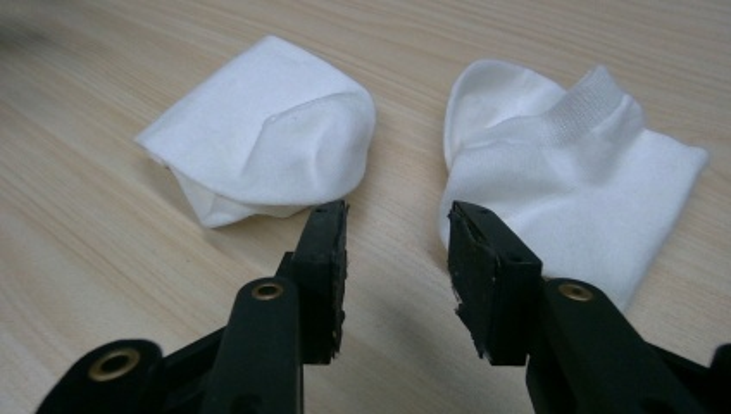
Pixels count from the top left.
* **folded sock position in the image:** (268, 130)
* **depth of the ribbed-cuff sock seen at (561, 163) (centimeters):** 14
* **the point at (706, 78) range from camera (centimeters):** 19
